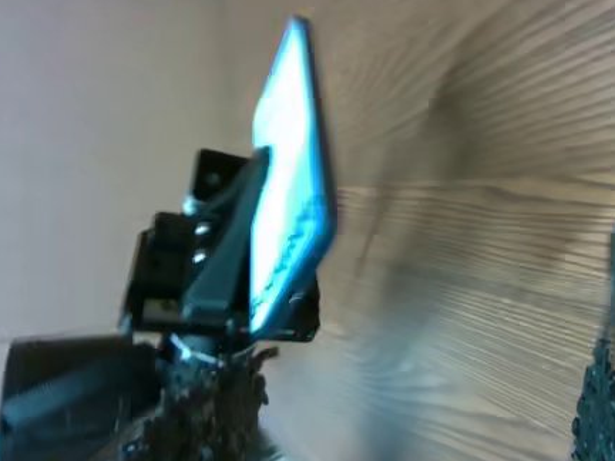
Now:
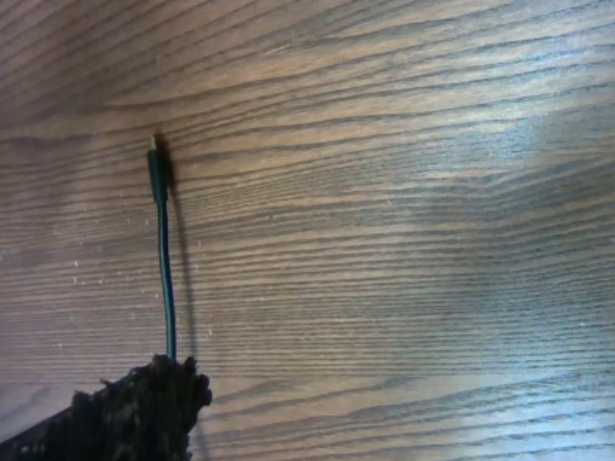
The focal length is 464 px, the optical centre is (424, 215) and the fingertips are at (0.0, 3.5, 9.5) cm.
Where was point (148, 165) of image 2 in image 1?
[607, 244]
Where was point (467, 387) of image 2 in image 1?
out of view
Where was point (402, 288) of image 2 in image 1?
out of view
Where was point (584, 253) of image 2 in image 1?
out of view
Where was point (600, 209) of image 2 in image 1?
out of view
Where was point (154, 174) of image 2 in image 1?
out of view
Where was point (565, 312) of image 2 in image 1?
out of view
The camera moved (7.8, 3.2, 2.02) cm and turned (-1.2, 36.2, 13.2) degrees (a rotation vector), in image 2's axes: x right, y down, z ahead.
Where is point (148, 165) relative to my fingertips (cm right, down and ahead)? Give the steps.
Same point in image 1: (607, 244)
Lens distortion: small
Without the rotation = (607, 244) rotated by (1.2, -36.2, -13.2) degrees = (306, 226)
Disparity in x = 306 - 148 = 158 px
Pixels from centre = 306 - 424 = -118 px
Depth = (focal length * move right - pixels from centre * move ahead) / disparity = (464 * 7.8 - (-118) * 2.02) / 158 = (3619.2 - (-238.36)) / 158 = 3857.56 / 158 = 24.4 cm
Right of the camera = (x - centre x) * depth / focal length = (148 - 424) * 24.4 / 464 = -14.5 cm
Down from the camera = (y - centre y) * depth / focal length = (165 - 215) * 24.4 / 464 = -2.6 cm
From the fingertips = (right, down, depth) - fingertips = (-14.5, -2.6, 24.4) - (0.0, 3.5, 9.5) = (-14.5, -6.1, 14.9) cm
Between the fingers? no
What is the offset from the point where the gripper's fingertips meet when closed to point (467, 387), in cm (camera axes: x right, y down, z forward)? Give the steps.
Same point in image 1: out of view, so can't triangulate
Depth by eye ≈ 21.8 cm
Right of the camera = (x - centre x) * depth / focal length = (467 - 424) * 21.8 / 464 = 2.0 cm
Down from the camera = (y - centre y) * depth / focal length = (387 - 215) * 21.8 / 464 = 8.1 cm
From the fingertips = (right, down, depth) - fingertips = (2.0, 8.1, 21.8) - (0.0, 3.5, 9.5) = (2.0, 4.6, 12.3) cm
Between the fingers? no
